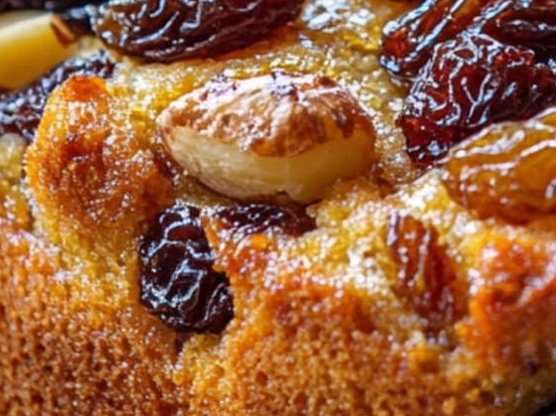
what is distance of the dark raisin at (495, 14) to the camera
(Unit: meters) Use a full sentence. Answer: The dark raisin at (495, 14) lies at roughly 0.159 m from the camera.
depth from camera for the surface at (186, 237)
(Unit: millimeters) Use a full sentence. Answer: The surface at (186, 237) lies at roughly 155 mm from the camera.
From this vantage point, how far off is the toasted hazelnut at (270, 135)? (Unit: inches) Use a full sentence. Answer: The toasted hazelnut at (270, 135) appears at a camera distance of 5.9 in.
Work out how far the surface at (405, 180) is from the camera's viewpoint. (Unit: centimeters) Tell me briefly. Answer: The depth of the surface at (405, 180) is 15.4 cm.
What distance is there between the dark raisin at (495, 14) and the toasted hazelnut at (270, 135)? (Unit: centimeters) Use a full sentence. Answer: The straight-line distance between the dark raisin at (495, 14) and the toasted hazelnut at (270, 135) is 1.9 cm.
